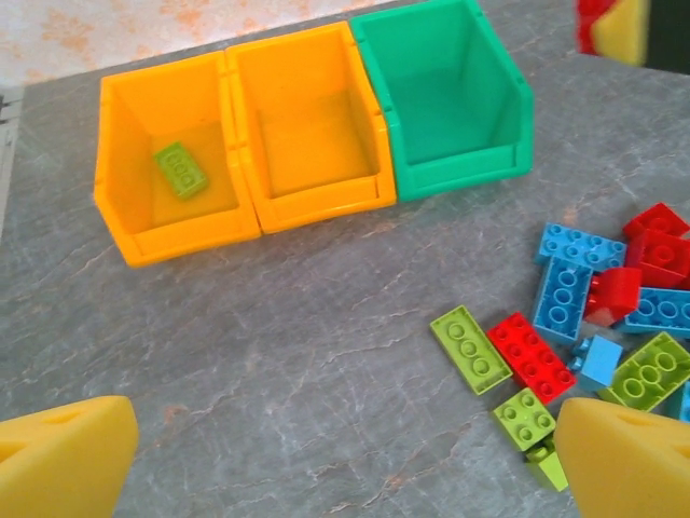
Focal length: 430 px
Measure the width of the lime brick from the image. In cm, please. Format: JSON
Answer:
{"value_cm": 3.3}
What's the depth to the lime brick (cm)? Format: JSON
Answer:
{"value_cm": 42.4}
